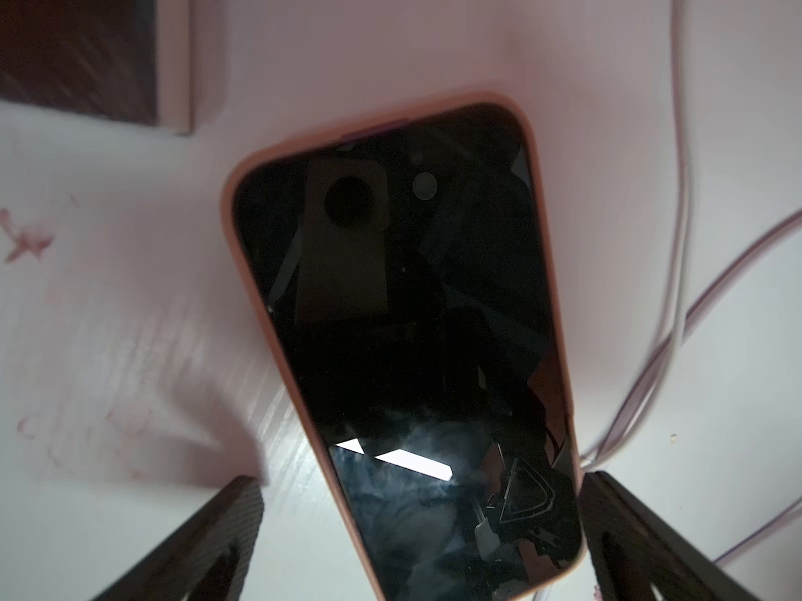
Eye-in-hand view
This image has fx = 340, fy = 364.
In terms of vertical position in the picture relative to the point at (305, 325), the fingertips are further down.
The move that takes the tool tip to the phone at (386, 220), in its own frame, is 9 mm left, 65 mm up and 24 mm forward.
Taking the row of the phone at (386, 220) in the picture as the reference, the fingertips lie below it.
